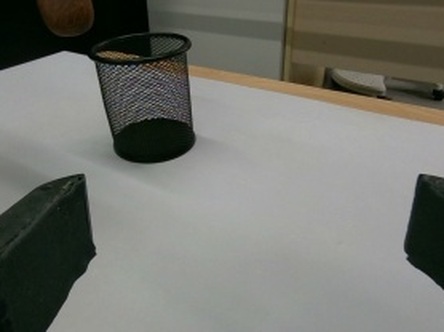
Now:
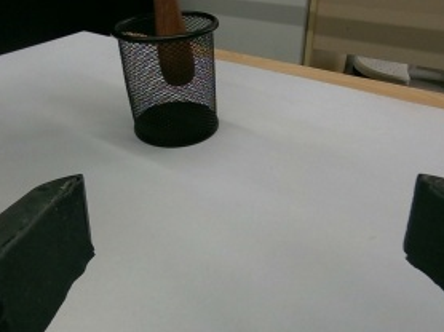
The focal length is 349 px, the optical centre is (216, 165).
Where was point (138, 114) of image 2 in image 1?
[116, 131]
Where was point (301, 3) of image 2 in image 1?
[277, 19]
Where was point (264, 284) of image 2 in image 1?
[237, 291]
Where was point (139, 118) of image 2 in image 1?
[118, 136]
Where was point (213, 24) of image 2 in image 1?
[185, 45]
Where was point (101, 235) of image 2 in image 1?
hidden
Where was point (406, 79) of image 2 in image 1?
[382, 89]
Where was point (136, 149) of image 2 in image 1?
[115, 165]
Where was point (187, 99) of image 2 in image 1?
[163, 117]
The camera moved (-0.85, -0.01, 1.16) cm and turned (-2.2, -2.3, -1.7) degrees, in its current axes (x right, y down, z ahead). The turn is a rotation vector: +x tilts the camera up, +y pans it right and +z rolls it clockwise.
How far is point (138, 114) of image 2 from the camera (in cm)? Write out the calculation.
Match in image 1: (116, 131)
Lens distortion: small
Without the rotation = (116, 131) rotated by (2.2, 2.3, 1.7) degrees = (132, 115)
Shift in x = 132 - 138 = -6 px, too small to triangulate
Depth: about 31.1 cm
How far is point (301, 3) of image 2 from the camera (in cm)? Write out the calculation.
Match in image 1: (277, 19)
Lens distortion: small
Without the rotation = (277, 19) rotated by (2.2, 2.3, 1.7) degrees = (297, 4)
Shift in x = 297 - 301 = -4 px, too small to triangulate
Depth: about 138.7 cm
